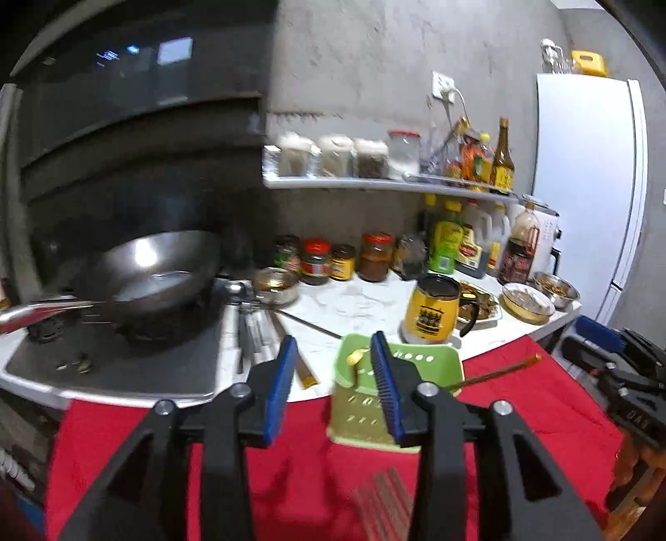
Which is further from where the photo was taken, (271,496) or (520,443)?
(271,496)

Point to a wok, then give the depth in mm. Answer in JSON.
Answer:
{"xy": [154, 266], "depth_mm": 527}

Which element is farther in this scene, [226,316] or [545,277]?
[545,277]

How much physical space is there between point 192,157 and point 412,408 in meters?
0.673

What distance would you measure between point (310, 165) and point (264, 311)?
356 mm

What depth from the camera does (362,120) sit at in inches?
23.22

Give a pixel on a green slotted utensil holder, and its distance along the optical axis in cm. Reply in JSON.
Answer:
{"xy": [361, 416], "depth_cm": 26.0}

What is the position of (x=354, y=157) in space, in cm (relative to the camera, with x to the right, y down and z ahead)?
(5.3, -29.2, 55.7)

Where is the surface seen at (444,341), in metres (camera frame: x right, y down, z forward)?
(0.212, 0.114, 0.442)

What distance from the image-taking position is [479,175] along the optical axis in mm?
633

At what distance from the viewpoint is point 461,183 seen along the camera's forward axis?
632 millimetres

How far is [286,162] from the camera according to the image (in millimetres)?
511

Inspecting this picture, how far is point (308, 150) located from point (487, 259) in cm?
67.7

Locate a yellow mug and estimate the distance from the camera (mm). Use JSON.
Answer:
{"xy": [433, 310], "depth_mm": 417}

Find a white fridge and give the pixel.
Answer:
(591,187)

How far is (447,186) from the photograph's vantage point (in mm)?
609

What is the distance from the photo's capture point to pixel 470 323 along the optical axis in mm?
426

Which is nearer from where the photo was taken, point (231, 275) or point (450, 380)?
point (450, 380)

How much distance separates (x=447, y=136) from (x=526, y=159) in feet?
1.855

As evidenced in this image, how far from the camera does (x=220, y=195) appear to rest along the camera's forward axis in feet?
1.907

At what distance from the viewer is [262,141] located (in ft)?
1.735
